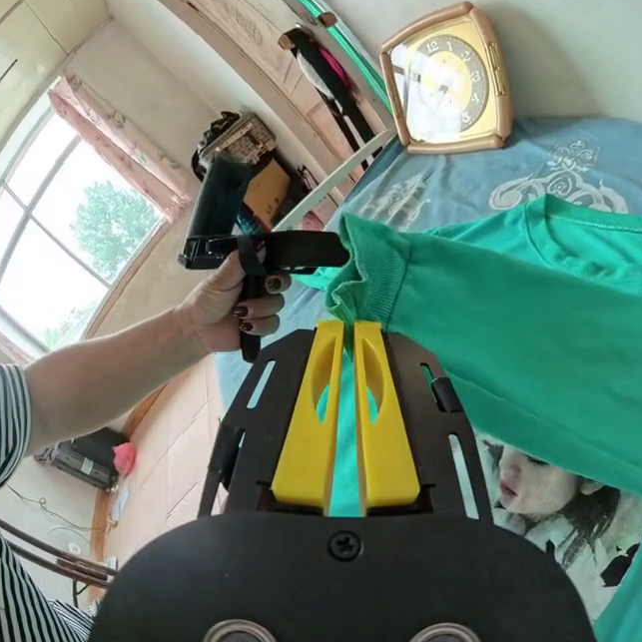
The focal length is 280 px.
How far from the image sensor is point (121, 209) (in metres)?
2.685

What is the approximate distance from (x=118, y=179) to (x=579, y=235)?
386.2 centimetres

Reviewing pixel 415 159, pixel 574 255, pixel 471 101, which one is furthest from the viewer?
pixel 415 159

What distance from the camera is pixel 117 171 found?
2.378m

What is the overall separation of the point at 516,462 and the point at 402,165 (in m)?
0.961

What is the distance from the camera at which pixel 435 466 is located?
6.1 centimetres

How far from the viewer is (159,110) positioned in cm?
229.1

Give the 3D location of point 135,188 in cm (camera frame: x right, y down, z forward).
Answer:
(-210.5, -147.6, 255.0)

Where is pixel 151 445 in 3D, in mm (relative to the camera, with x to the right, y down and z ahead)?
(-2094, 1480, 2847)

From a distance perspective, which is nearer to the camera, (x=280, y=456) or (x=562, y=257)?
(x=280, y=456)

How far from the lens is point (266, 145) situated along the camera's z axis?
7.063 ft

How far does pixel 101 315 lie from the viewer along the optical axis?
292.2 cm

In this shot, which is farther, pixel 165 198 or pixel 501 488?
pixel 165 198

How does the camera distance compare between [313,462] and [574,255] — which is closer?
[313,462]

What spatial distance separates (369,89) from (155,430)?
12.618 feet

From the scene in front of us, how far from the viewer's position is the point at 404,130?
2.811ft

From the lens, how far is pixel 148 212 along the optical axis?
2.834 m

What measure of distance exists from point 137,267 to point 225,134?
75.81 inches

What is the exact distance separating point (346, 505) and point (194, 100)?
374.8 centimetres

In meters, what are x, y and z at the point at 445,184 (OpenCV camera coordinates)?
(0.324, -0.367, 0.640)

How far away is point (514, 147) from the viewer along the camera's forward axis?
1.736ft

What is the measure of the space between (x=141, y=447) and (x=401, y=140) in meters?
4.138

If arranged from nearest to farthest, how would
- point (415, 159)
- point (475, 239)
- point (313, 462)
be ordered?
1. point (313, 462)
2. point (475, 239)
3. point (415, 159)
